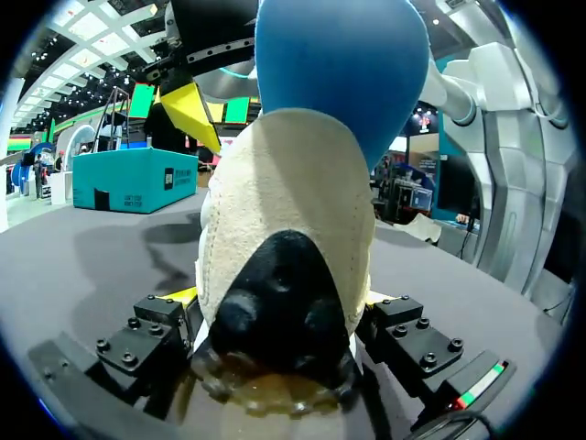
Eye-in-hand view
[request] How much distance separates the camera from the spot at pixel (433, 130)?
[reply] About 362.8 centimeters.
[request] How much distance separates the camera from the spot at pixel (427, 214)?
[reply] About 340.6 centimeters.
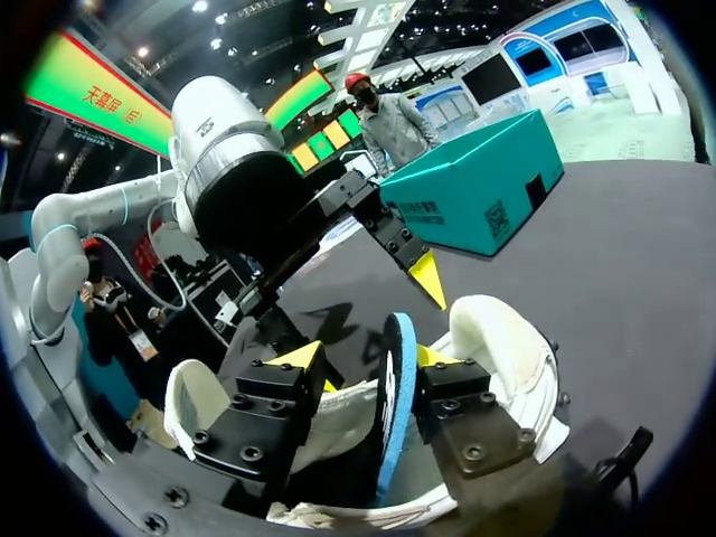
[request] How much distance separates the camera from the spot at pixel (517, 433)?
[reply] About 4.4 centimeters.
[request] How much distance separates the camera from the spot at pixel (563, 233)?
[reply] About 23.0 centimeters.
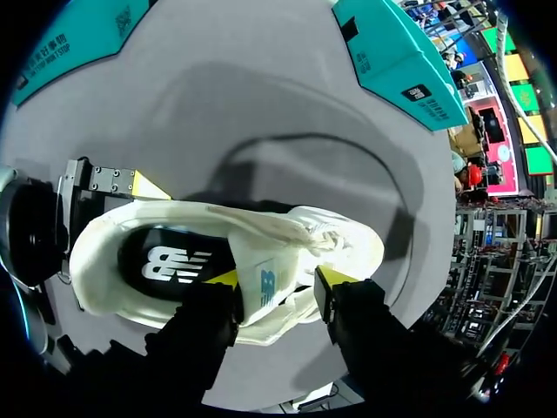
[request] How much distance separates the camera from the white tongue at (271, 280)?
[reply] About 10.1 centimeters.
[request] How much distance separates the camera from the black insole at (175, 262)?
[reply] About 12.3 centimeters.
